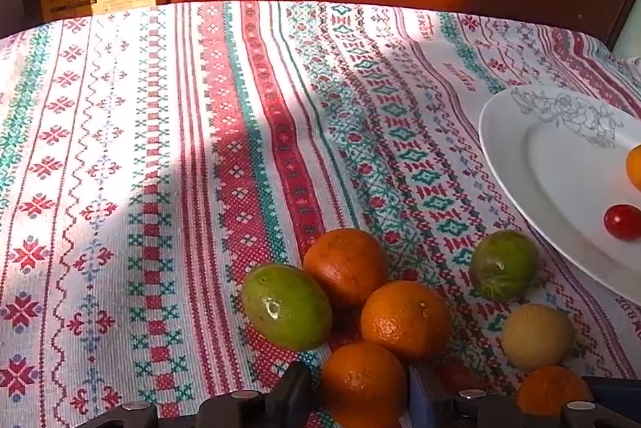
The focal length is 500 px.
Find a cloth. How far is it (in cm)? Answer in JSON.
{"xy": [104, 176], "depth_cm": 21.1}
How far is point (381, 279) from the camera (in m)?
0.184
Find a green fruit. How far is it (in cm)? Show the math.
Position in the image: (286, 303)
Opposite edges: (243, 307), (330, 307)
Apparent span = 330 - 243 = 87 px
Actual span ≈ 3.0 cm
Distance from the camera = focal length · actual span / apparent span = 500 · 3.0 / 87 = 17.2 cm
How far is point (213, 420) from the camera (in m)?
0.089
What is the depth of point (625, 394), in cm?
15.3
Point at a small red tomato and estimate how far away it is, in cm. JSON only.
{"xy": [623, 222], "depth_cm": 24.0}
